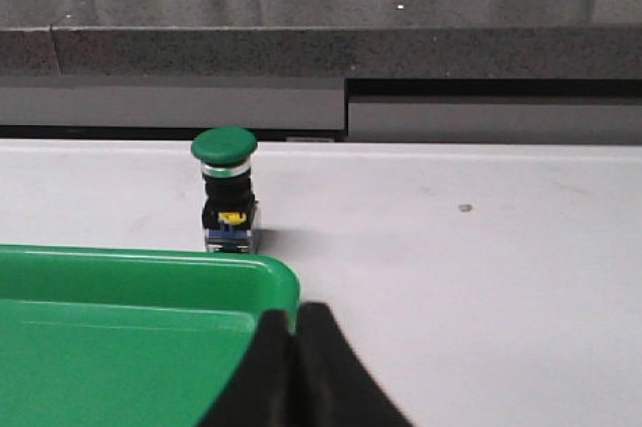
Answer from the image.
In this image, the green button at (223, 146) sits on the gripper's left.
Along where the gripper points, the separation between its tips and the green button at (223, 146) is 10.7 inches.
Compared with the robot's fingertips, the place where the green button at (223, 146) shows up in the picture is higher.
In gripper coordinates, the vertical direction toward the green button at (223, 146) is down.
